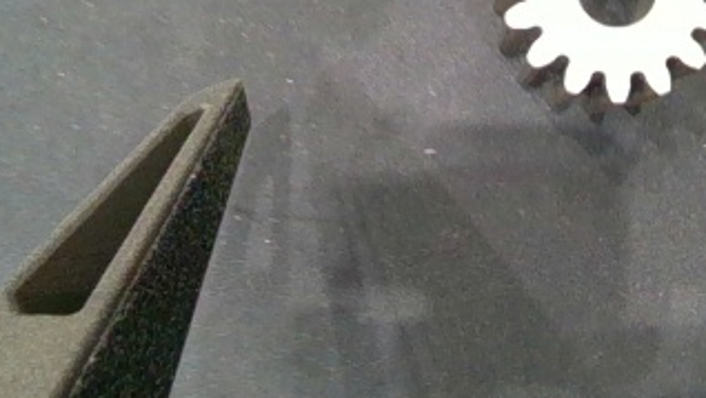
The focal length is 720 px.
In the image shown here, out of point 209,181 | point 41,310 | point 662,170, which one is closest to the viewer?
point 41,310

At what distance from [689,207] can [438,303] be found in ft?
0.187

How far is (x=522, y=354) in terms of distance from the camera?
0.495 ft

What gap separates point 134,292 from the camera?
0.288ft

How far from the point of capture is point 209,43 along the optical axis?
15.6cm

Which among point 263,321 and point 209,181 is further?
point 263,321

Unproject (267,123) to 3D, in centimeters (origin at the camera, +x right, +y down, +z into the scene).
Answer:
(-1.7, -1.6, 15.5)

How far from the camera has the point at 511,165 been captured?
149mm

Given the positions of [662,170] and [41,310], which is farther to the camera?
[662,170]

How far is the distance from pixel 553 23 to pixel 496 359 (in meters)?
0.071

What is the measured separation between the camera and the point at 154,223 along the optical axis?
0.311 feet

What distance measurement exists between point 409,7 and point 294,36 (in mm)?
25

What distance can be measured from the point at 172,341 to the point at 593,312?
0.088 m

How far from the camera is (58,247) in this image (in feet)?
0.304

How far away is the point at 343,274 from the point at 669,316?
0.228 feet

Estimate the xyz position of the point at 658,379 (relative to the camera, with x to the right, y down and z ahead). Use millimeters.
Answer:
(64, 38, 148)

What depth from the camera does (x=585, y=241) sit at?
148 mm

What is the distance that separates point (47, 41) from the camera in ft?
0.525

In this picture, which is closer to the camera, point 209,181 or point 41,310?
point 41,310

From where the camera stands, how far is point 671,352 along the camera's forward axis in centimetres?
14.7

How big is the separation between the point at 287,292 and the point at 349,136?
3.5 cm

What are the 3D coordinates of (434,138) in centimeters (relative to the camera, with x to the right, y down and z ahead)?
(1.7, -1.3, 15.1)

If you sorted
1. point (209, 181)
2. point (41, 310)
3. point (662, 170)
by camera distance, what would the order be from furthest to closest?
point (662, 170), point (209, 181), point (41, 310)
